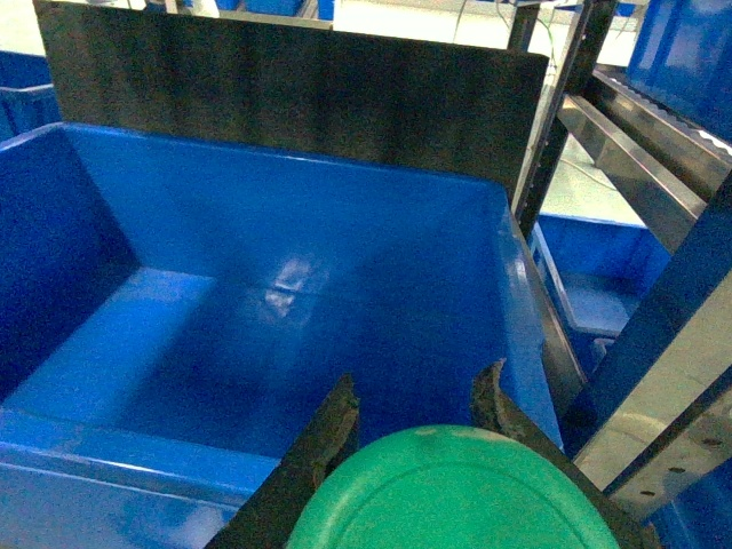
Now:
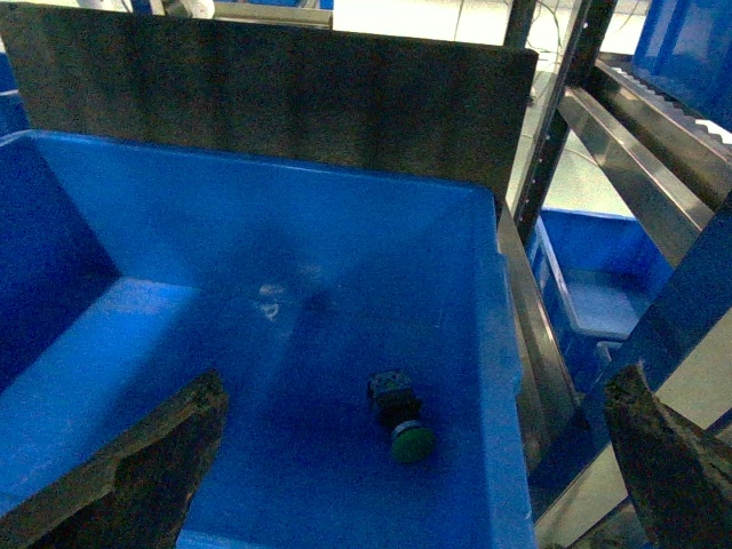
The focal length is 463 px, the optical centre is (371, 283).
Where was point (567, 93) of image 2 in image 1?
[566, 100]
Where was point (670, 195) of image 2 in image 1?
[669, 190]
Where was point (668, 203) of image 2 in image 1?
[667, 197]
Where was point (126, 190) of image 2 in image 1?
[153, 181]
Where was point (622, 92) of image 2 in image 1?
[619, 99]
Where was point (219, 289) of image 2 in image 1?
[237, 280]
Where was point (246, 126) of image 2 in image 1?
[272, 121]
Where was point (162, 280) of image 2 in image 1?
[182, 270]
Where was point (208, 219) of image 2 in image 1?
[232, 210]
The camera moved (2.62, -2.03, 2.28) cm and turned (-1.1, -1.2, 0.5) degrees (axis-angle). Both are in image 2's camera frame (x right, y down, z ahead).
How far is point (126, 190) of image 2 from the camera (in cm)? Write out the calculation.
Same point in image 1: (153, 181)
Lens distortion: small
Corrected for the turn = (153, 181) rotated by (1.1, 1.2, -0.5) degrees = (163, 175)
Disparity in x = 163 - 126 = 37 px
Pixels from centre = 163 - 371 = -208 px
Depth = (focal length * move right - pixels from centre * move ahead) / disparity = (463 * 2.62 - (-208) * 2.28) / 37 = (1213.06 - (-474.24)) / 37 = 1687.3 / 37 = 45.6 cm
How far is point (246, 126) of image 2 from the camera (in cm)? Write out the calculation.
Same point in image 1: (272, 121)
Lens distortion: small
Corrected for the turn = (272, 121) rotated by (1.1, 1.2, -0.5) degrees = (280, 113)
Disparity in x = 280 - 246 = 34 px
Pixels from centre = 280 - 371 = -91 px
Depth = (focal length * move right - pixels from centre * move ahead) / disparity = (463 * 2.62 - (-91) * 2.28) / 34 = (1213.06 - (-207.48)) / 34 = 1420.54 / 34 = 41.8 cm
